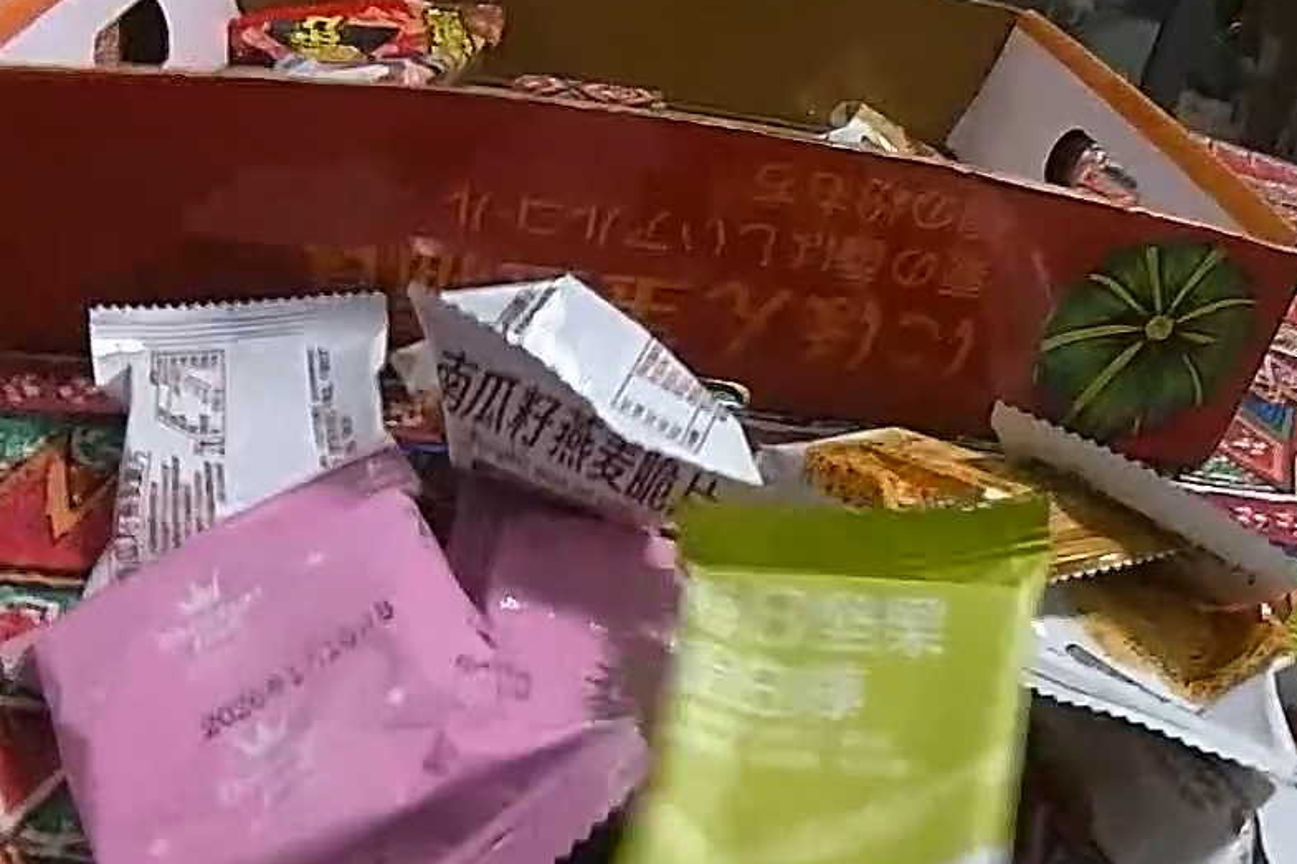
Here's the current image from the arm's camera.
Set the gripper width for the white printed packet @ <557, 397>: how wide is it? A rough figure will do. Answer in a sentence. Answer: The estimated width of the white printed packet @ <557, 397> is 31 mm.
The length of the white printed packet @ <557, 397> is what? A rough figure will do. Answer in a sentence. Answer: The span of the white printed packet @ <557, 397> along its longest direction is 54 mm.
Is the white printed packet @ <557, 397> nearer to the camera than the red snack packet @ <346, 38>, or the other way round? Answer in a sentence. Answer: In the comparison between the red snack packet @ <346, 38> and the white printed packet @ <557, 397>, the closer to the camera is the white printed packet.
